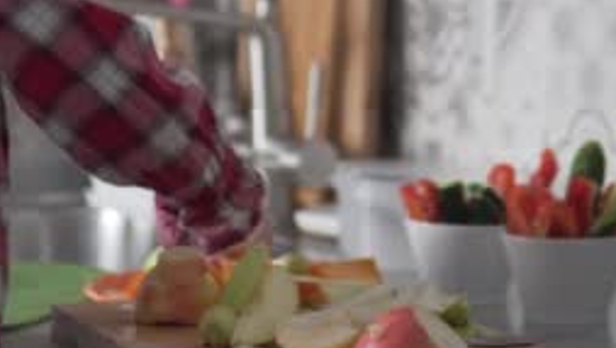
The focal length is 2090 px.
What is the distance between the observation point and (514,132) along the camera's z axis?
6.62 ft

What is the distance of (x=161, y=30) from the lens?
2.32 metres

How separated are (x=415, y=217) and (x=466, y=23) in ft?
1.48

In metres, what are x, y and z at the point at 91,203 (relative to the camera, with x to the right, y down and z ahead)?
(-0.24, 0.03, 2.32)

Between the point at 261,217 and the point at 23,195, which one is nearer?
the point at 261,217

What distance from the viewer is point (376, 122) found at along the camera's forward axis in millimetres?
2250

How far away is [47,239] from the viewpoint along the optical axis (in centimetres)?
230

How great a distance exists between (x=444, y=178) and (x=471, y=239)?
0.42m

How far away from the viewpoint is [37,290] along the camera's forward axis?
1.75 meters

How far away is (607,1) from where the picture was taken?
1867 mm

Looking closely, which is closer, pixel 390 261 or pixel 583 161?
pixel 583 161

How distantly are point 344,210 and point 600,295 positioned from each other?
0.56 meters

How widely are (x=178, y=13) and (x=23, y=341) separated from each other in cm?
61

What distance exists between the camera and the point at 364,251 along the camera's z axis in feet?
6.86

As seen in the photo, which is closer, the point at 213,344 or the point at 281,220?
the point at 213,344

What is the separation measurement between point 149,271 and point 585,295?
34 cm

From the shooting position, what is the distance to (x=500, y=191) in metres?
1.70

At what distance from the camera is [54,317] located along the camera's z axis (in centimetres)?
153

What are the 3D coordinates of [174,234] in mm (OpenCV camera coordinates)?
(-95, 43, 1486)

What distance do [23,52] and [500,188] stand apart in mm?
525

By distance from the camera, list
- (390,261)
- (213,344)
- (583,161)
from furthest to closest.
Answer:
(390,261) > (583,161) > (213,344)

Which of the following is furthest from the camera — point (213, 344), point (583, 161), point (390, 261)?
point (390, 261)

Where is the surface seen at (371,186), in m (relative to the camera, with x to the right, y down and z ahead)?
(0.06, 0.01, 2.07)
